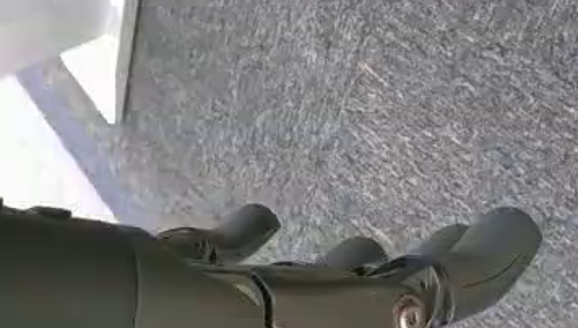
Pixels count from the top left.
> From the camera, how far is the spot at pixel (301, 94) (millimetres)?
Roughly 957 mm
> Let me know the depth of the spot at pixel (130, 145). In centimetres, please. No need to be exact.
Roughly 138 cm
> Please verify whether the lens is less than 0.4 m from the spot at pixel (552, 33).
No
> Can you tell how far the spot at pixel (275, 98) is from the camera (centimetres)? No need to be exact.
Roughly 100 cm
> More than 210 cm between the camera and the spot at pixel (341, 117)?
No
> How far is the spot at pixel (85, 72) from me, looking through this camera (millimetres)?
Roughly 1452 mm
